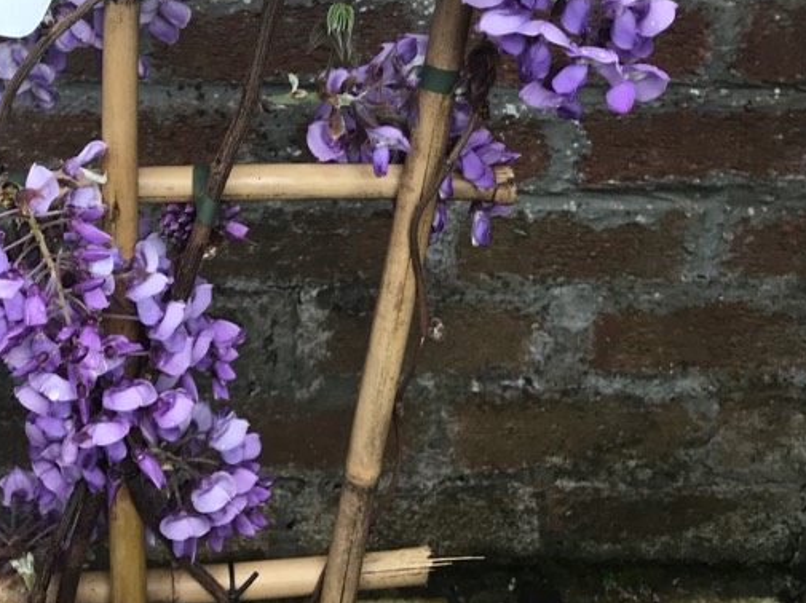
Query: What's the range from the camera to the purple wisteria flower at (98, 372), in centimetres? Round it. Number only.
Result: 111
Query: If you measured straight from the purple wisteria flower at (98, 372) to the horizontal bamboo cane at (154, 184) with a ruler, what would you get, in centimetres? Round it. Number only.
Result: 14
